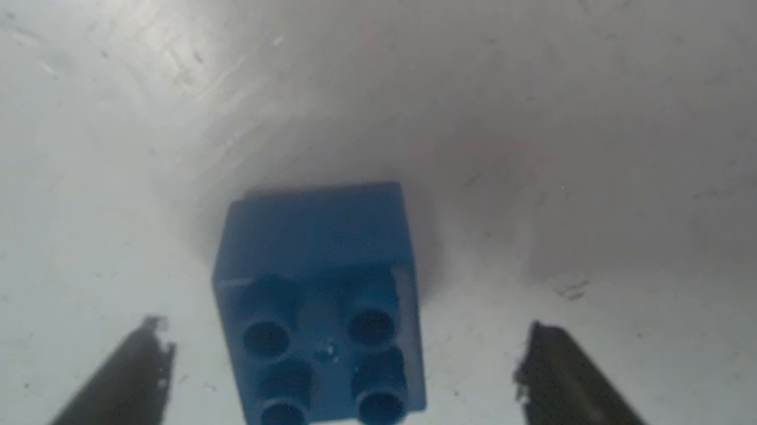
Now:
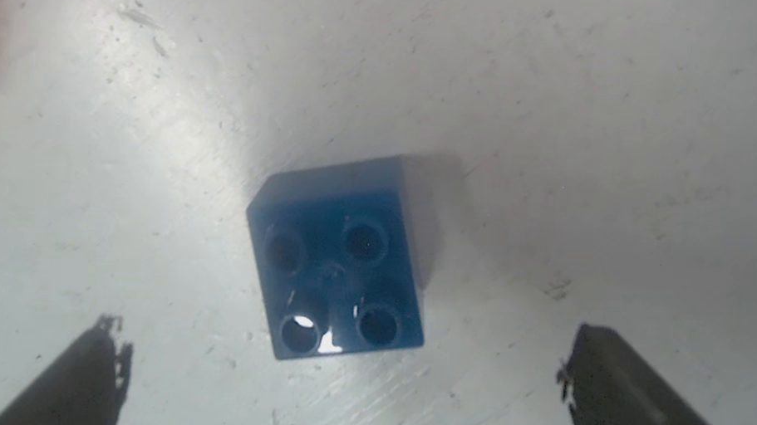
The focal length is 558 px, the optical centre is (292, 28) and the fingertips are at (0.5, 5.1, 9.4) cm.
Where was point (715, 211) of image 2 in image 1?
out of view
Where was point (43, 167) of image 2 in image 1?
out of view
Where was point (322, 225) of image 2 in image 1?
[314, 306]
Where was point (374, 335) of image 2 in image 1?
[375, 416]
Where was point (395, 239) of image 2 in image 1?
[403, 306]
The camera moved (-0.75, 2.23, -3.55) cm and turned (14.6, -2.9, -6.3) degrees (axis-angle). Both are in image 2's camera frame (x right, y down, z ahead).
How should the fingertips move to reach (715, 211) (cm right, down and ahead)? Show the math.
Match in image 1: out of view, so can't triangulate
Depth by eye ≈ 11.4 cm
Right of the camera ≈ 8.6 cm
Down from the camera ≈ 3.5 cm
Offset = (right, down, depth) - fingertips = (8.6, 3.5, 11.4) - (0.5, 5.1, 9.4) = (8.1, -1.6, 2.0) cm
If I closed now, would that point be between the fingertips? no
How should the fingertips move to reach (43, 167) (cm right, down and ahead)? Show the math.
Match in image 1: out of view, so can't triangulate
Depth by eye ≈ 13.6 cm
Right of the camera ≈ -6.1 cm
Down from the camera ≈ 3.2 cm
Offset = (right, down, depth) - fingertips = (-6.1, 3.2, 13.6) - (0.5, 5.1, 9.4) = (-6.6, -1.9, 4.2) cm
If I closed now, would that point be between the fingertips? no
